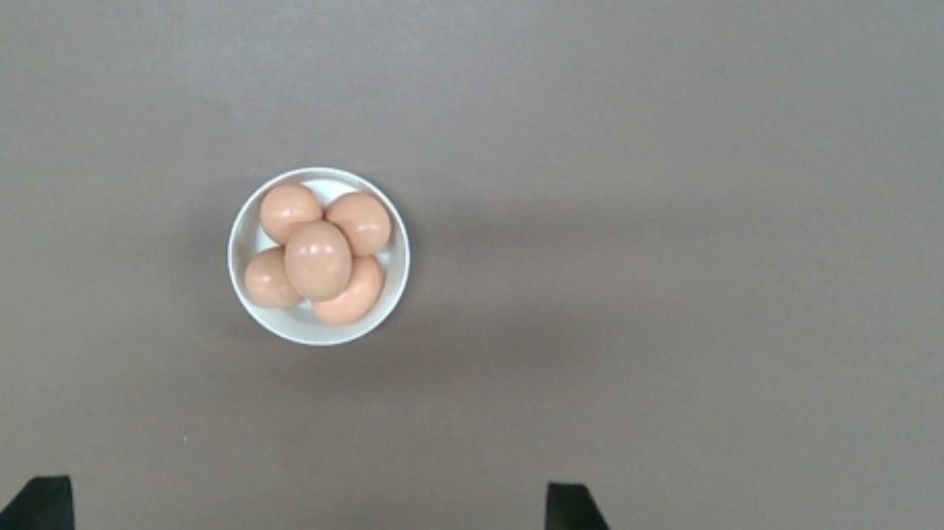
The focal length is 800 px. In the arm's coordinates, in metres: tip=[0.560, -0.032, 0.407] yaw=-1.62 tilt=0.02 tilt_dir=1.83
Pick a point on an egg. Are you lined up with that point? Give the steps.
Egg: pixel (315, 245)
Going straight down, the gripper lands at: (357, 233)
Offset right in the picture ≈ -0.027 m
Offset up in the picture ≈ -0.006 m
Picture right, in the arm's axes = (cos(yaw), sin(yaw)) = (cos(-1.62), sin(-1.62)) = (-0.049, -0.999)
Picture up, in the arm's axes = (-sin(yaw), cos(yaw)) = (0.999, -0.049)
Move = offset right × picture right + offset up × picture up = -0.027 × (-0.049, -0.999) + (-0.006) × (0.999, -0.049) = (-0.005, 0.027) m
Goal = tip + move = (0.560, -0.032) + (-0.005, 0.027) = (0.555, -0.005) m
Length of the move = √((-0.005)² + 0.027²) = 0.027 m
Lined up (within 0.02 m)? 0.027 ≥ 0.02, so no
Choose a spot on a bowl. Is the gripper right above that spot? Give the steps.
Bowl: pixel (292, 324)
Going straight down, the gripper lands at: (357, 233)
Offset right in the picture ≈ -0.045 m
Offset up in the picture ≈ -0.063 m
Picture right, in the arm's axes = (cos(yaw), sin(yaw)) = (cos(-1.62), sin(-1.62)) = (-0.049, -0.999)
Picture up, in the arm's axes = (-sin(yaw), cos(yaw)) = (0.999, -0.049)
Move = offset right × picture right + offset up × picture up = -0.045 × (-0.049, -0.999) + (-0.063) × (0.999, -0.049) = (-0.061, 0.048) m
Goal = tip + move = (0.560, -0.032) + (-0.061, 0.048) = (0.499, 0.016) m
Length of the move = √((-0.061)² + 0.048²) = 0.078 m
Lined up (within 0.02 m)? 0.078 ≥ 0.02, so no
